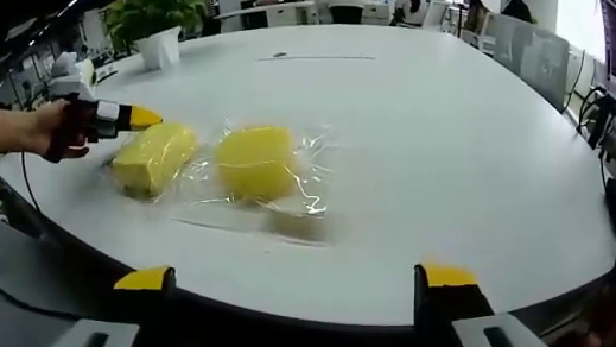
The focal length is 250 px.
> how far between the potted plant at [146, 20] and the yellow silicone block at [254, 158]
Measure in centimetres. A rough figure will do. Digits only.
74
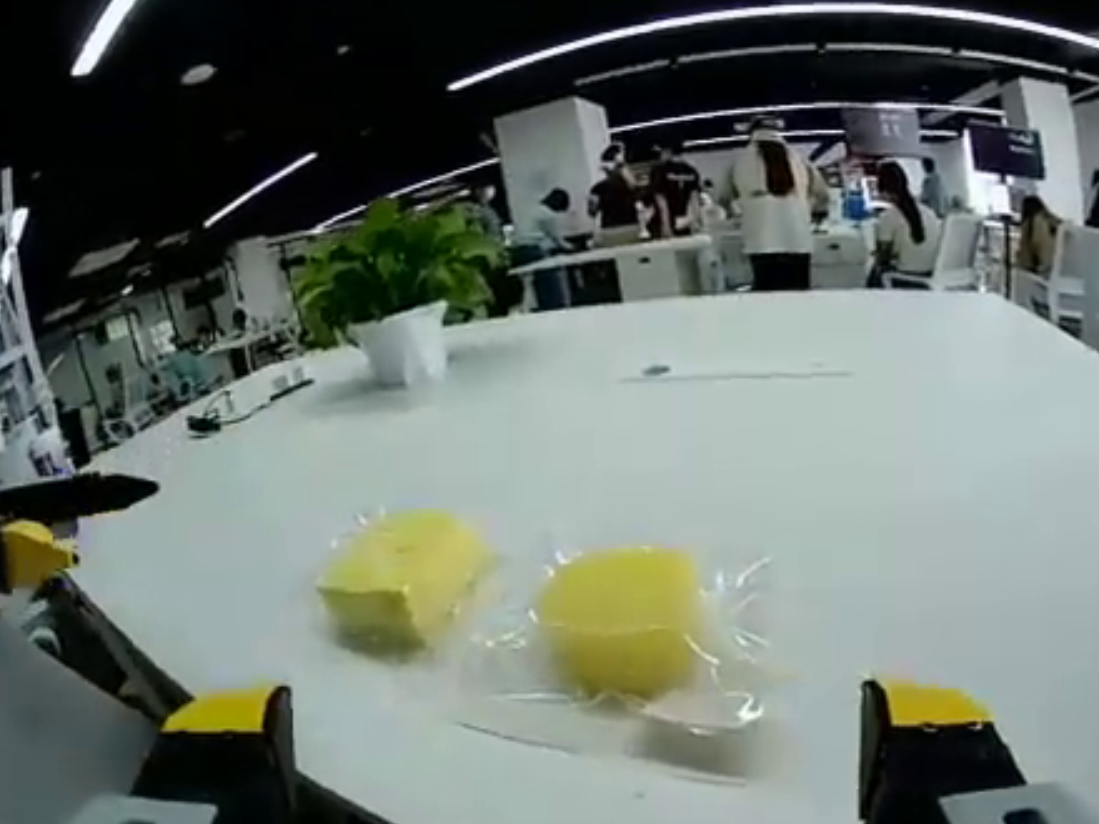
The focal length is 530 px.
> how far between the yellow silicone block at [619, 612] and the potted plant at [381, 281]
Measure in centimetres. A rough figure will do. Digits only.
72
